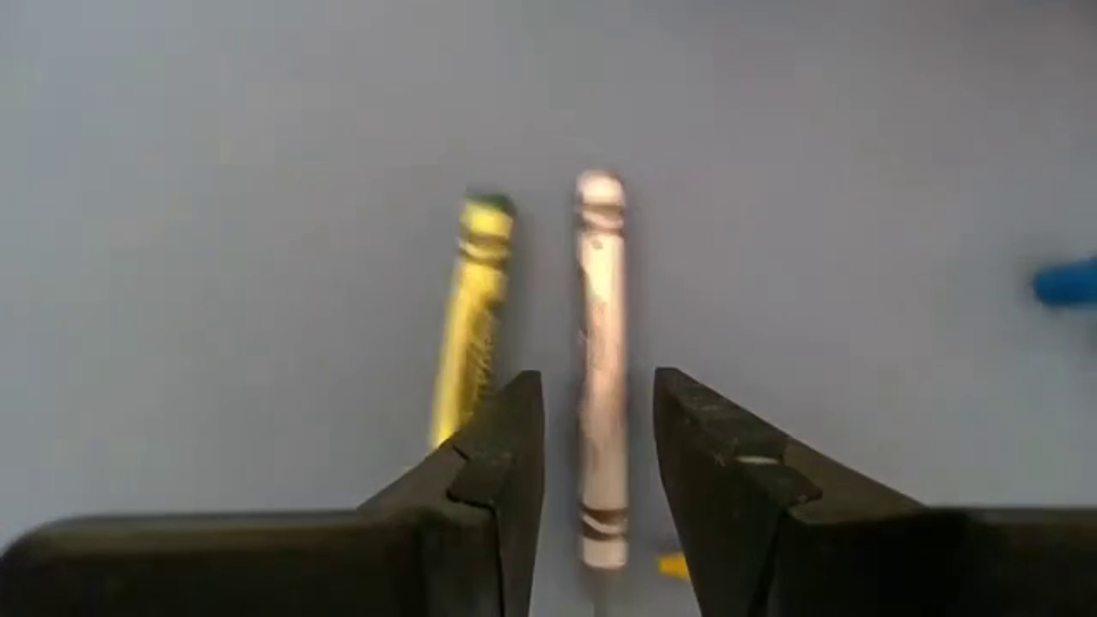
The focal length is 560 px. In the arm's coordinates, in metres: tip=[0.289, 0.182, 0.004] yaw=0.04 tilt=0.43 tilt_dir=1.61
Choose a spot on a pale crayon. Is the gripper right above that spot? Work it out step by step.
Pale crayon: pixel (599, 345)
Where the gripper would land: (601, 402)
Gap right in the image ≈ -0.001 m
Gap up in the image ≈ 0.011 m
Image right, in the arm's axes = (cos(yaw), sin(yaw)) = (cos(0.04), sin(0.04)) = (0.999, 0.040)
Image up, in the arm's axes = (-sin(yaw), cos(yaw)) = (-0.040, 0.999)
Move = gap right × image right + gap up × image up = -0.001 × (0.999, 0.040) + 0.011 × (-0.040, 0.999) = (-0.001, 0.011) m
Goal = tip + move = (0.289, 0.182) + (-0.001, 0.011) = (0.288, 0.193) m
Distance to move = √((-0.001)² + 0.011²) = 0.011 m
Lined up (within 0.02 m)? 0.011 < 0.02, so yes
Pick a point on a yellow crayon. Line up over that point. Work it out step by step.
Yellow crayon: pixel (467, 326)
Where the gripper would land: (601, 402)
Gap right in the image ≈ -0.026 m
Gap up in the image ≈ 0.014 m
Image right, in the arm's axes = (cos(yaw), sin(yaw)) = (cos(0.04), sin(0.04)) = (0.999, 0.040)
Image up, in the arm's axes = (-sin(yaw), cos(yaw)) = (-0.040, 0.999)
Move = gap right × image right + gap up × image up = -0.026 × (0.999, 0.040) + 0.014 × (-0.040, 0.999) = (-0.027, 0.013) m
Goal = tip + move = (0.289, 0.182) + (-0.027, 0.013) = (0.262, 0.195) m
Distance to move = √((-0.027)² + 0.013²) = 0.030 m
Lined up to begin with (within 0.02 m)? 0.030 ≥ 0.02, so no
